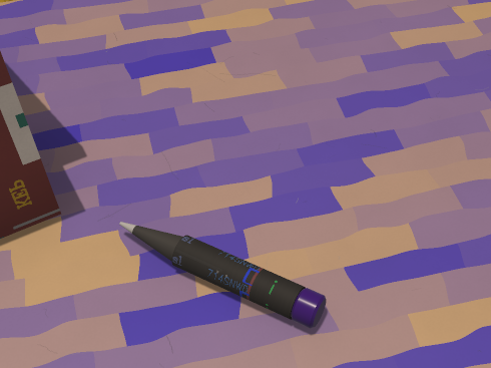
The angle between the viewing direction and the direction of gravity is 41°.
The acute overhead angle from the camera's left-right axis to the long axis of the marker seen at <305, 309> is 30°.
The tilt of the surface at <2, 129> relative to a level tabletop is 90°.
